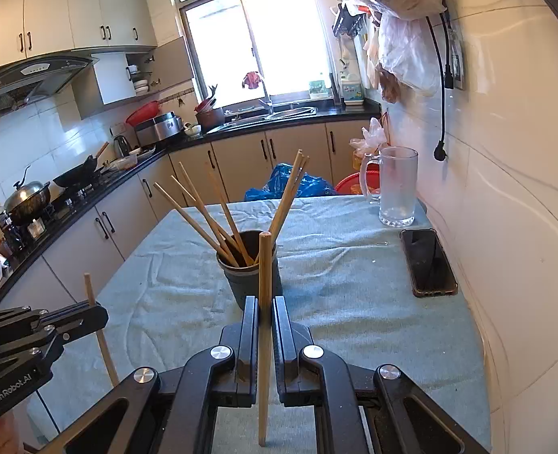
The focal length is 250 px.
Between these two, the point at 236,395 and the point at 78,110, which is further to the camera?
the point at 78,110

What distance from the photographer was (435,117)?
22.37 inches

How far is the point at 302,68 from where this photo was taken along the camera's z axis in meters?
1.690

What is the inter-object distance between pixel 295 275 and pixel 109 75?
1.857 metres

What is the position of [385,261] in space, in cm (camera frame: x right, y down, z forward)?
(18.7, 5.8, 40.0)

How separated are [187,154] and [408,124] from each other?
137.7 centimetres

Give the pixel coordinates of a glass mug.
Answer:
(398, 190)

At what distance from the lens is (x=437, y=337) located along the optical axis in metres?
0.257

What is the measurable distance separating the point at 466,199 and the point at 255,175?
131.2 cm

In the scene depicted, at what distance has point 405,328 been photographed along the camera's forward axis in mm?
285

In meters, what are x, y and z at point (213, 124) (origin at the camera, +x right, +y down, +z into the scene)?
(-0.494, -0.804, 1.756)

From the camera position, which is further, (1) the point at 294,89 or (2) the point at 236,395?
(1) the point at 294,89

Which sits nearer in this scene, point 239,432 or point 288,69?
point 239,432

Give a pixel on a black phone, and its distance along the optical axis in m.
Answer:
(428, 263), 0.362 m

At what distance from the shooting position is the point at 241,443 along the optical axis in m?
0.190

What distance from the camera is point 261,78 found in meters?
1.556

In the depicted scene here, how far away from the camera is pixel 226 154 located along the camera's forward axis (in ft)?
5.068

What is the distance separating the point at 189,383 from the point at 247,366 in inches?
0.80

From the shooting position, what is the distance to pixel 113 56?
1.189 metres
